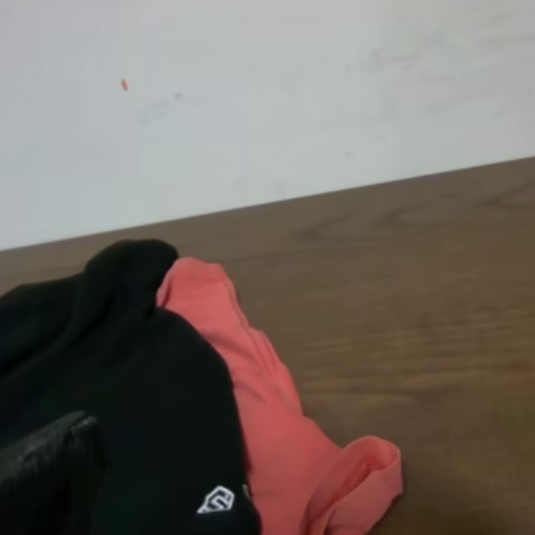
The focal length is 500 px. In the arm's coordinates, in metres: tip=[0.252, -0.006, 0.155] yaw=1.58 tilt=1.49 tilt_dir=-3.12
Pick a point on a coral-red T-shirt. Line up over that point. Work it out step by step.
Coral-red T-shirt: pixel (255, 397)
Going straight down, the gripper lands: below the picture
Error right in the picture ~ -0.078 m
Error up in the picture ~ 0.169 m
Picture right, in the arm's axes = (cos(yaw), sin(yaw)) = (cos(1.58), sin(1.58)) = (-0.009, 1.000)
Picture up, in the arm's axes = (-sin(yaw), cos(yaw)) = (-1.000, -0.009)
Move = error right * picture right + error up * picture up = -0.078 * (-0.009, 1.000) + 0.169 * (-1.000, -0.009) = (-0.168, -0.080) m
Goal = tip + move = (0.252, -0.006) + (-0.168, -0.080) = (0.084, -0.086) m
Distance to move = sqrt((-0.168)**2 + (-0.080)**2) = 0.186 m
Already lined up (within 0.02 m)? 0.186 >= 0.02, so no
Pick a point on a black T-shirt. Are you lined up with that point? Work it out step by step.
Black T-shirt: pixel (76, 383)
Going straight down, the gripper lands: below the picture
Error right in the picture ~ -0.218 m
Error up in the picture ~ 0.202 m
Picture right, in the arm's axes = (cos(yaw), sin(yaw)) = (cos(1.58), sin(1.58)) = (-0.009, 1.000)
Picture up, in the arm's axes = (-sin(yaw), cos(yaw)) = (-1.000, -0.009)
Move = error right * picture right + error up * picture up = -0.218 * (-0.009, 1.000) + 0.202 * (-1.000, -0.009) = (-0.200, -0.220) m
Goal = tip + move = (0.252, -0.006) + (-0.200, -0.220) = (0.052, -0.226) m
Distance to move = sqrt((-0.200)**2 + (-0.220)**2) = 0.297 m
Lined up (within 0.02 m)? 0.297 >= 0.02, so no
